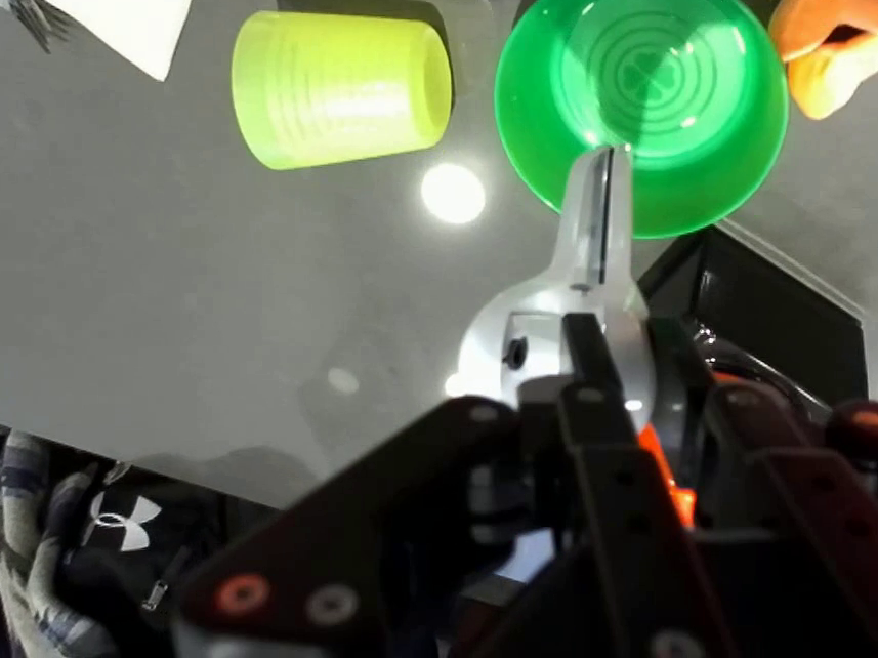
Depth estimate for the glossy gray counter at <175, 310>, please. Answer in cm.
57.9 cm
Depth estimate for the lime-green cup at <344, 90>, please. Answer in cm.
33.1 cm
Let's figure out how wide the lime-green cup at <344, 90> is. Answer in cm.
6.5 cm
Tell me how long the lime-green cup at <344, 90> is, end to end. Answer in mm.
99 mm
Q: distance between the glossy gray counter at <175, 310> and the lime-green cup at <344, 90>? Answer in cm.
32.3 cm
